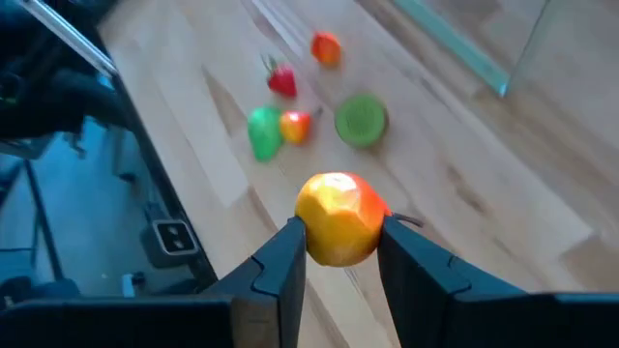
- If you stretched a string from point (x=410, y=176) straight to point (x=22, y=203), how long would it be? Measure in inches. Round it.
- About 101 in.
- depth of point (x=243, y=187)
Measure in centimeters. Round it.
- About 36 cm.
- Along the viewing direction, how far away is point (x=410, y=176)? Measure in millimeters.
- About 292 mm.
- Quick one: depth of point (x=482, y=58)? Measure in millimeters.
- About 285 mm.
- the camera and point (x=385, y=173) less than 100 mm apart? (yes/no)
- No.
